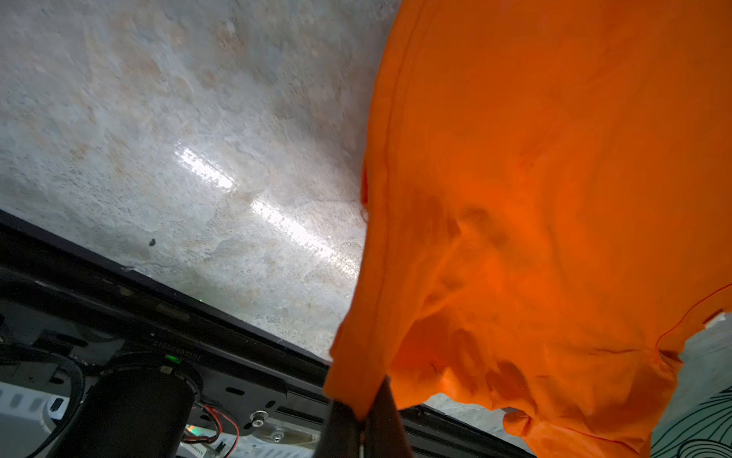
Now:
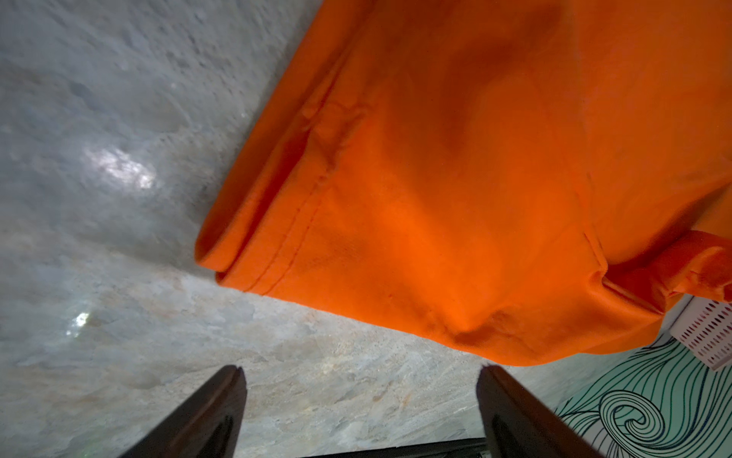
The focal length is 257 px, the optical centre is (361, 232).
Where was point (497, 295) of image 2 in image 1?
[573, 209]
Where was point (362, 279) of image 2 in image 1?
[465, 140]
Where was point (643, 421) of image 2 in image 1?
out of view
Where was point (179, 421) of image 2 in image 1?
on the gripper
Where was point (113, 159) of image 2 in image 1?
out of view
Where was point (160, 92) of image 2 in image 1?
out of view
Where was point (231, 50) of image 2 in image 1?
out of view
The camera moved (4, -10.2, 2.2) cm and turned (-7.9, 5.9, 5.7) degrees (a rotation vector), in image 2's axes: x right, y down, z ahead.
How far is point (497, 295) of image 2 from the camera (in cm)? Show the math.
In image 1: (573, 209)
Lens distortion: small
Without the rotation = (573, 209) rotated by (7.9, -5.9, -5.7) degrees = (532, 157)
Disparity in y = 157 - 295 = -138 px
Pixels from centre = 157 - 232 = -75 px
Depth = (focal length * move down - pixels from centre * move ahead) / disparity = (257 * (-10.2) - (-75) * 2.2) / (-138) = (-2621.4 - (-165)) / (-138) = -2456.4 / (-138) = 17.8 cm
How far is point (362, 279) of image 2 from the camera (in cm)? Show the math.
In image 1: (465, 140)
Lens distortion: small
Without the rotation = (465, 140) rotated by (7.9, -5.9, -5.7) degrees = (429, 93)
Disparity in y = 93 - 279 = -186 px
Pixels from centre = 93 - 232 = -139 px
Depth = (focal length * move down - pixels from centre * move ahead) / disparity = (257 * (-10.2) - (-139) * 2.2) / (-186) = (-2621.4 - (-305.8)) / (-186) = -2315.6 / (-186) = 12.4 cm
